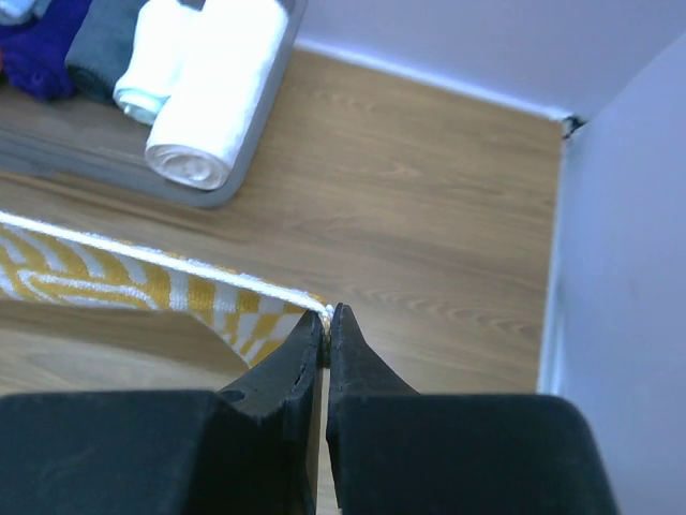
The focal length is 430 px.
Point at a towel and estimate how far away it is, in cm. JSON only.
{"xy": [200, 126], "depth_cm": 42.1}
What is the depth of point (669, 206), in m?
0.402
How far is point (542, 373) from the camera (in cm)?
48.0
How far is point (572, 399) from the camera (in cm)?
47.1
